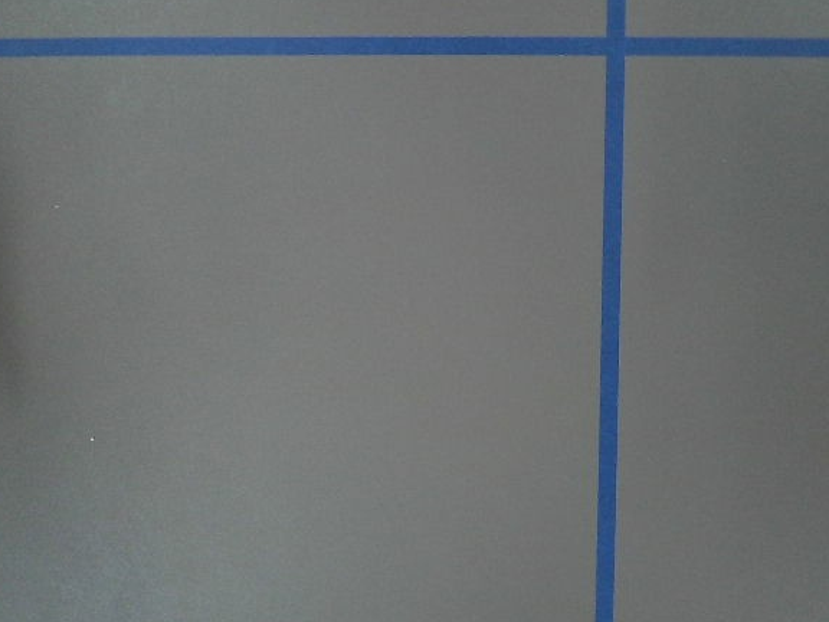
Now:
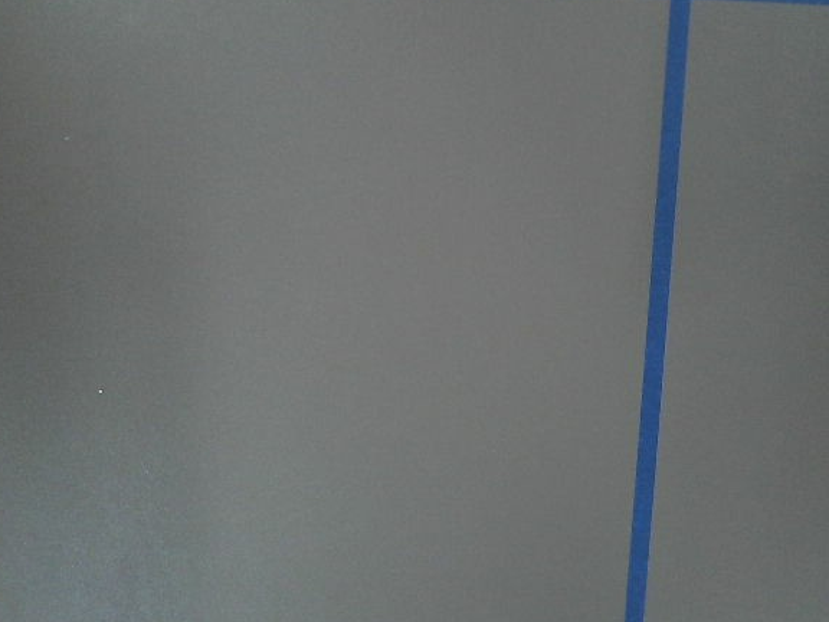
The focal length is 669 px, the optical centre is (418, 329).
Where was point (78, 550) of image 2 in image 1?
[75, 591]
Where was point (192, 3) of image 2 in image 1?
[168, 79]
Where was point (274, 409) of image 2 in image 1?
[255, 450]
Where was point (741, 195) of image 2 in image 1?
[682, 233]
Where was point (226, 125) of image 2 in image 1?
[203, 189]
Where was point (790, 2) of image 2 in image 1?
[717, 55]
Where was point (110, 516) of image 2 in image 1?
[104, 557]
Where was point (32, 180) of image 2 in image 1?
[24, 246]
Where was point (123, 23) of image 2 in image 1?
[105, 99]
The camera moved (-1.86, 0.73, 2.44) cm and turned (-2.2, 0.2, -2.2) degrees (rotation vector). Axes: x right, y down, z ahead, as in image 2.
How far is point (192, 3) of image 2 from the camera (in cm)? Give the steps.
In image 1: (168, 79)
Lens distortion: small
With the camera's turn undone = (168, 79) rotated by (2.2, -0.2, 2.2) degrees = (172, 39)
Shift in y = 39 - 3 = 36 px
Pixels from centre = 39 - 329 = -290 px
Depth = (focal length * move down - pixels from centre * move ahead) / shift = (669 * 0.73 - (-290) * 2.44) / 36 = (488.37 - (-707.6)) / 36 = 1195.97 / 36 = 33.2 cm
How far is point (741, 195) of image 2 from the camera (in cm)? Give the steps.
In image 1: (682, 233)
Lens distortion: small
With the camera's turn undone = (682, 233) rotated by (2.2, -0.2, 2.2) degrees = (685, 217)
Shift in x = 685 - 741 = -56 px
Pixels from centre = 685 - 418 = 267 px
Depth = (focal length * move right - pixels from centre * move ahead) / shift = (669 * (-1.86) - 267 * 2.44) / (-56) = (-1244.34 - 651.48) / (-56) = -1895.82 / (-56) = 33.9 cm
